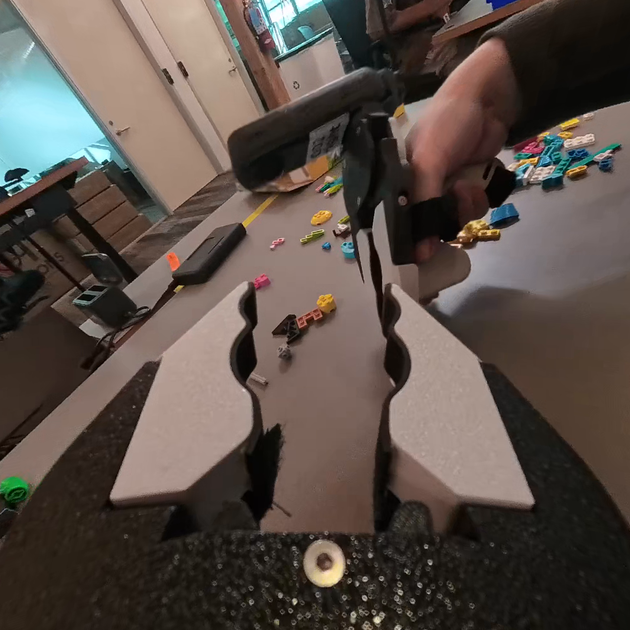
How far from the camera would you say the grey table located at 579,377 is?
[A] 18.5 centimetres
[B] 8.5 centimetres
[A]

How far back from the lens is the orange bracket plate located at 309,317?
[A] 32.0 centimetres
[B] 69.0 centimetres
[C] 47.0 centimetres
[A]

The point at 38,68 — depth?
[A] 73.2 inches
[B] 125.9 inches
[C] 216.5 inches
[B]

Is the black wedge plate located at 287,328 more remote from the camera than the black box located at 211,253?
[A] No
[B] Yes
[A]

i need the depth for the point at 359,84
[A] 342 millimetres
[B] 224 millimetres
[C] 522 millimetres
[B]

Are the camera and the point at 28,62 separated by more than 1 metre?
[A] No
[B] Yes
[B]

